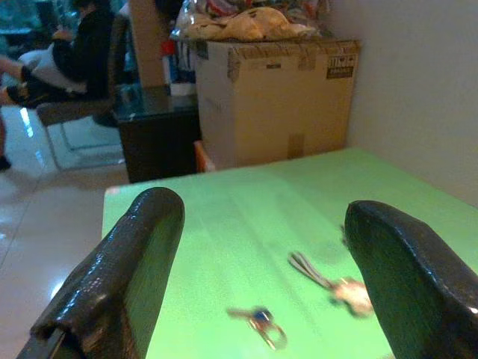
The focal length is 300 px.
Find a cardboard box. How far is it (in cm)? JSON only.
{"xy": [291, 80], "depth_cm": 67.1}
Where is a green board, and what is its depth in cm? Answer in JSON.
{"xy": [252, 215], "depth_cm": 51.6}
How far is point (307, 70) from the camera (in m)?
0.675
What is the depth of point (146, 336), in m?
0.075
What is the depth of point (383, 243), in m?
0.080
